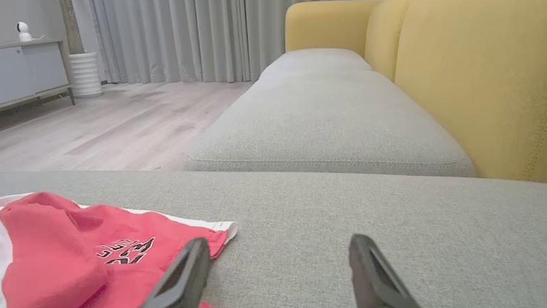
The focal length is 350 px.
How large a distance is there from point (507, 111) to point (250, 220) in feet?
1.715

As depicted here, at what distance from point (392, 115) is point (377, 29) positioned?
152.6 centimetres

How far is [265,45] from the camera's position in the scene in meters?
3.794

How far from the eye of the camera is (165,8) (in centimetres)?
380.7

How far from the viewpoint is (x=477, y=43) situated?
76.1cm

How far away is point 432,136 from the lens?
0.689 metres

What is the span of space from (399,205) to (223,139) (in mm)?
427

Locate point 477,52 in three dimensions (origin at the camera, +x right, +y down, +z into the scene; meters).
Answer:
(0.422, -0.209, 0.761)

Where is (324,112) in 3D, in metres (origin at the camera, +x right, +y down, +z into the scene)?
(0.111, -0.087, 0.789)

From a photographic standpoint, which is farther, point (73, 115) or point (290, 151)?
point (73, 115)

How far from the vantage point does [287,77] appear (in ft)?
4.284

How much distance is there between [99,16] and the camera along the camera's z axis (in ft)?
12.763

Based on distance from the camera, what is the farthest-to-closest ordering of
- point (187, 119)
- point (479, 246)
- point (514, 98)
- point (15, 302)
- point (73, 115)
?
point (73, 115) > point (187, 119) > point (514, 98) > point (479, 246) > point (15, 302)

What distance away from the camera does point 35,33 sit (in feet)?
10.108

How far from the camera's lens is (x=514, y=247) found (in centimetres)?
28.3

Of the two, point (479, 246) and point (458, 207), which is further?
point (458, 207)

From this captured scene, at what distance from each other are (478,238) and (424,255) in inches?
2.56

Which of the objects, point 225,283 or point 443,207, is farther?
point 443,207

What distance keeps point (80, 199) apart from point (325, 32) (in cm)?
268.4

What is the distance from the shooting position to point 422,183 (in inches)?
17.06

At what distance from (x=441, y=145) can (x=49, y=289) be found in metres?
0.652

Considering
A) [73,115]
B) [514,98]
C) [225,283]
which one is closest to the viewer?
[225,283]

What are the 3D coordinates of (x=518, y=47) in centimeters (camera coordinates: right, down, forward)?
(40.4, -17.5, 60.3)
